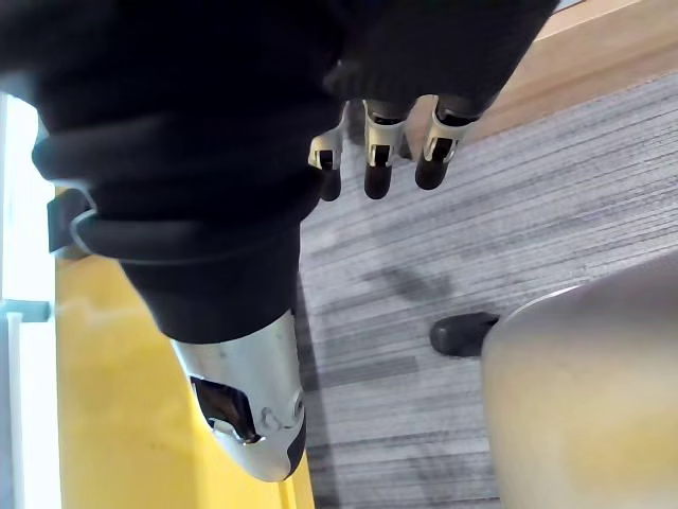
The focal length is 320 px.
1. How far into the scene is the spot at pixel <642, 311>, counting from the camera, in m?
0.074
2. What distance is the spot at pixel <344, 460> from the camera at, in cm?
61.1
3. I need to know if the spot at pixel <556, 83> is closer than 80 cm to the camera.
yes
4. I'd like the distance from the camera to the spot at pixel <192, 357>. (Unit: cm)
5.8
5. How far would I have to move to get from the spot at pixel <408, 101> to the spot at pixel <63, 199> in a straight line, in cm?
71.9
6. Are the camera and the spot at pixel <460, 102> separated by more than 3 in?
yes
